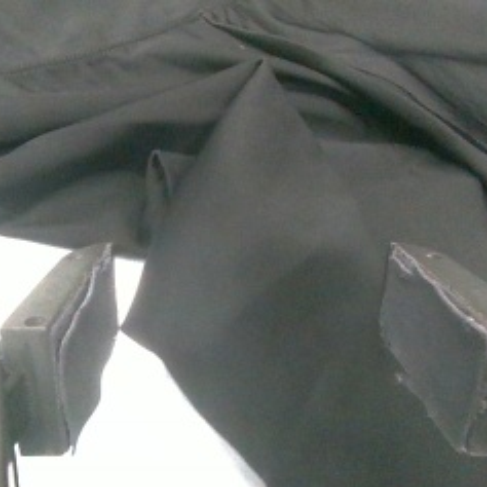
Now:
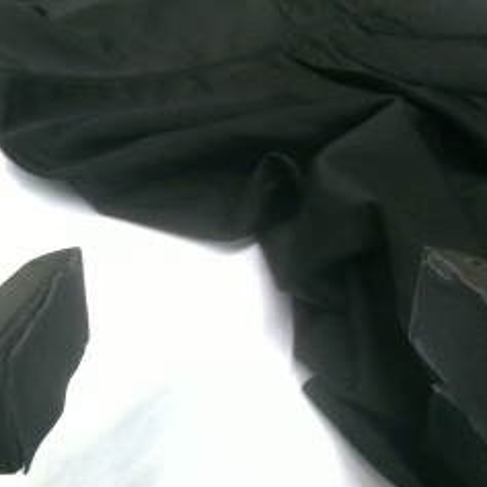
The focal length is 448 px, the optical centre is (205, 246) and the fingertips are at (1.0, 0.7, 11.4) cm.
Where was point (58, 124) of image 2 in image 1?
out of view
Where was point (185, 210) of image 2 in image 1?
[89, 221]
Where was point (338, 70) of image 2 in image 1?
[267, 40]
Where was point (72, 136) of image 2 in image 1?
out of view
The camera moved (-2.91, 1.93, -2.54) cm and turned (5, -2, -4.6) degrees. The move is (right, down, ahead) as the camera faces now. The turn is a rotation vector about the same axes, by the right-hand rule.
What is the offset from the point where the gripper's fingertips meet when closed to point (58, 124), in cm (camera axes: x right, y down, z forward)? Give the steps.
In image 1: out of view, so can't triangulate
Depth ≈ 18.7 cm
Right of the camera = (x - centre x) · depth / focal length = (58 - 205) · 18.7 / 448 = -6.1 cm
Down from the camera = (y - centre y) · depth / focal length = (124 - 246) · 18.7 / 448 = -5.1 cm
Offset = (right, down, depth) - fingertips = (-6.1, -5.1, 18.7) - (1.0, 0.7, 11.4) = (-7.1, -5.8, 7.3) cm
Between the fingers? no
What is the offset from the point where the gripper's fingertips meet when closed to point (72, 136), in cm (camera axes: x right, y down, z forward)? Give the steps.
In image 1: out of view, so can't triangulate
Depth ≈ 18.5 cm
Right of the camera = (x - centre x) · depth / focal length = (72 - 205) · 18.5 / 448 = -5.5 cm
Down from the camera = (y - centre y) · depth / focal length = (136 - 246) · 18.5 / 448 = -4.5 cm
Offset = (right, down, depth) - fingertips = (-5.5, -4.5, 18.5) - (1.0, 0.7, 11.4) = (-6.5, -5.2, 7.1) cm
Between the fingers? no
